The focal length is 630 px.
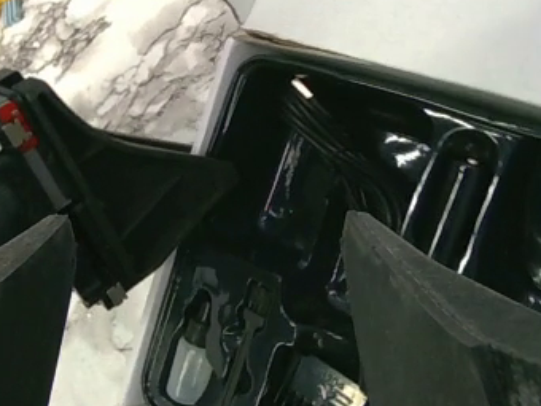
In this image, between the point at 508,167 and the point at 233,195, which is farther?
the point at 233,195

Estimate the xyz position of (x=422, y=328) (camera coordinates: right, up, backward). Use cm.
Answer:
(2.1, -1.7, -9.0)

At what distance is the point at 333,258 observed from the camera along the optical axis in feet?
0.92

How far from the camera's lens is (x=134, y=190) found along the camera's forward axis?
257mm

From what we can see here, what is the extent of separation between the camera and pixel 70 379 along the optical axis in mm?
457

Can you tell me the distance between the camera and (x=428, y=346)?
0.09 m

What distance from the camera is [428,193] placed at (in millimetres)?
253

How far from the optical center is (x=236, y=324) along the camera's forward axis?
0.992 feet

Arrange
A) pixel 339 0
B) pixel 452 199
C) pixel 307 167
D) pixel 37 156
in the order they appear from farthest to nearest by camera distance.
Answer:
pixel 307 167
pixel 339 0
pixel 452 199
pixel 37 156

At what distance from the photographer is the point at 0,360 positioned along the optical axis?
100 millimetres

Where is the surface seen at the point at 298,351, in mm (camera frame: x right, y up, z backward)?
(12, -64, -283)

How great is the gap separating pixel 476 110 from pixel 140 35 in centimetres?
26.1

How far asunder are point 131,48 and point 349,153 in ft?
0.72

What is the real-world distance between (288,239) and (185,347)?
80mm

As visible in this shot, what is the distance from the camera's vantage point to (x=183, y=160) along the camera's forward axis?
0.27 m

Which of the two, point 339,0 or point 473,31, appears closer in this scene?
point 473,31

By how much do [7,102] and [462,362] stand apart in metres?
0.19

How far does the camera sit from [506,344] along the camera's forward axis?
0.07 m

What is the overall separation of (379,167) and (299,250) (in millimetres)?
52

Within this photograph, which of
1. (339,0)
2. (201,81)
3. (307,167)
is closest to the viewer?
(339,0)

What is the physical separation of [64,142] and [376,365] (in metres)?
0.16

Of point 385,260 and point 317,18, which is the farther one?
point 317,18

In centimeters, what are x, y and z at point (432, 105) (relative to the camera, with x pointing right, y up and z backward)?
(6.5, 4.0, -25.6)
